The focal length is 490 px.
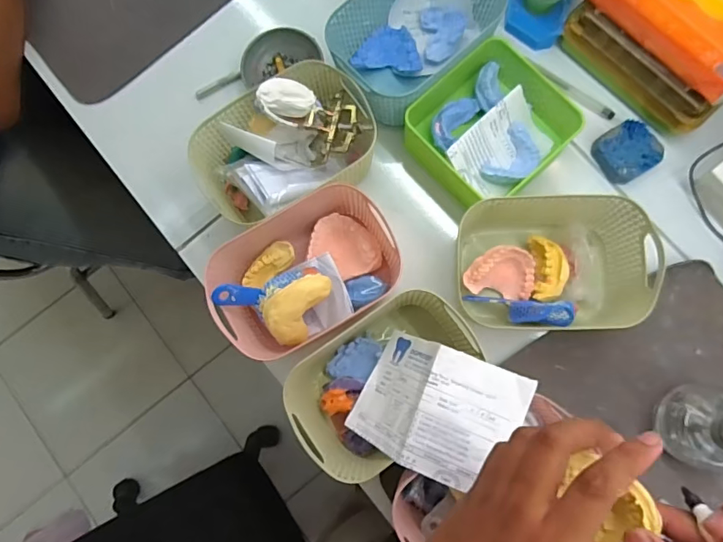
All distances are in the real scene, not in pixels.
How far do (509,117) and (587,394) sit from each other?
0.288 metres

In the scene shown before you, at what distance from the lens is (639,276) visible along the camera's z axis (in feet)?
1.442

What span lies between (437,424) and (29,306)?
1.425m

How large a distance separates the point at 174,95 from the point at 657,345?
0.580 meters

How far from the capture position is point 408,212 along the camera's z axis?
518mm

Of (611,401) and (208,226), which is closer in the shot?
(611,401)

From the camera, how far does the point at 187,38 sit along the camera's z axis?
55.2 cm

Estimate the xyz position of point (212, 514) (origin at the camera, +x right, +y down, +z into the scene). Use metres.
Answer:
(-0.250, 0.408, 0.815)

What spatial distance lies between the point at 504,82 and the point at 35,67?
1.752ft

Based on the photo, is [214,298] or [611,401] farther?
[611,401]

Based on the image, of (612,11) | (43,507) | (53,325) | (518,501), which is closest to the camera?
(518,501)

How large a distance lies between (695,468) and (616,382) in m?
0.105

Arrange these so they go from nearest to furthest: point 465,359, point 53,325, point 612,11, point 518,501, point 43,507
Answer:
1. point 518,501
2. point 465,359
3. point 612,11
4. point 43,507
5. point 53,325

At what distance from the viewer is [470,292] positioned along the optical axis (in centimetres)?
49.2

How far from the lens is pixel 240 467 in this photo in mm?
854

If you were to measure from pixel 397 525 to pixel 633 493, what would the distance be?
0.202 meters

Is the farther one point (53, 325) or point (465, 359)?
point (53, 325)

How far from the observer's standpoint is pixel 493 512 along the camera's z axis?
275mm

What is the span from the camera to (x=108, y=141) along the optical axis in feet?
1.830

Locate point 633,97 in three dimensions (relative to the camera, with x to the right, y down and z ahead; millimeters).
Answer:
(287, -183, 514)

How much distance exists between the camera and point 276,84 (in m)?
0.442

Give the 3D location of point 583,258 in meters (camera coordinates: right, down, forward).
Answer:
(0.212, -0.012, 0.465)

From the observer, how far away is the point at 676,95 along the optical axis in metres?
0.480
